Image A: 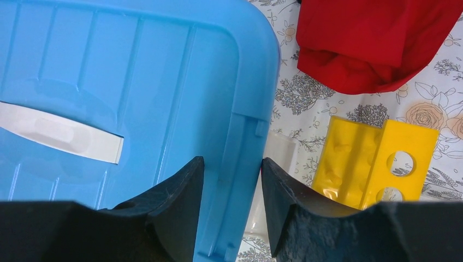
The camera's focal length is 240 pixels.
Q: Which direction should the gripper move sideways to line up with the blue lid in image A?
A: left
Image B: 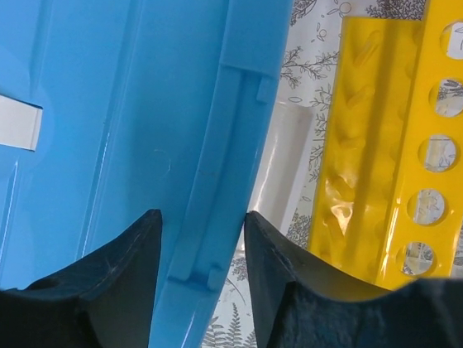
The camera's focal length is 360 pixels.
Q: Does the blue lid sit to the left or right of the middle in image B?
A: left
